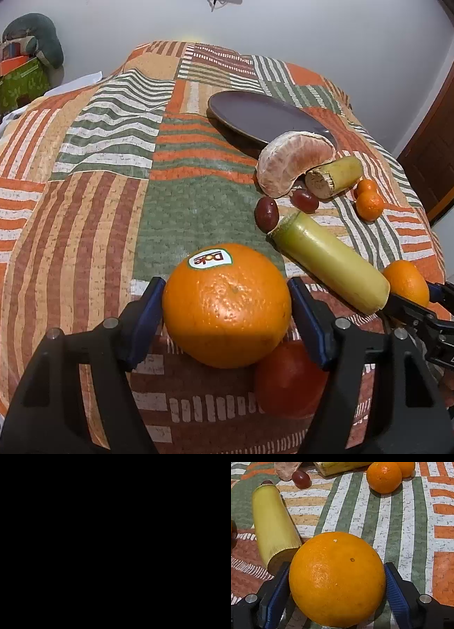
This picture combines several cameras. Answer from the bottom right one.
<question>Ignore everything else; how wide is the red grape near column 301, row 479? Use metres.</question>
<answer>0.021</answer>
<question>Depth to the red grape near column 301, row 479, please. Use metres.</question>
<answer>0.194</answer>
